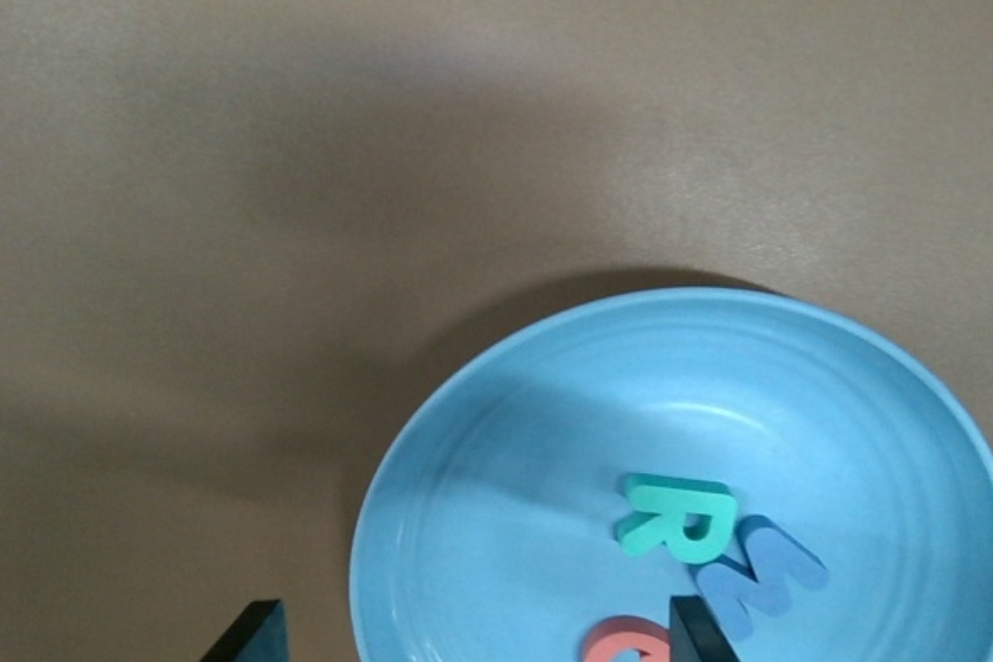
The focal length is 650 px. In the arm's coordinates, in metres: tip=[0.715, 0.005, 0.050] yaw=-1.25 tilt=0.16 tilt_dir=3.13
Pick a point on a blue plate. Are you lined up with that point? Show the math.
Blue plate: at (490, 563)
Where the gripper would land: (494, 518)
Gap right in the picture ~ -0.001 m
Gap up in the picture ~ -0.016 m
Picture right, in the arm's axes = (cos(yaw), sin(yaw)) = (cos(-1.25), sin(-1.25)) = (0.315, -0.949)
Picture up, in the arm's axes = (-sin(yaw), cos(yaw)) = (0.949, 0.315)
Move = gap right * picture right + gap up * picture up = -0.001 * (0.315, -0.949) + (-0.016) * (0.949, 0.315) = (-0.015, -0.004) m
Goal = tip + move = (0.715, 0.005) + (-0.015, -0.004) = (0.700, 0.001) m
Distance to move = sqrt((-0.015)**2 + (-0.004)**2) = 0.016 m
Lined up (within 0.02 m)? 0.016 < 0.02, so yes
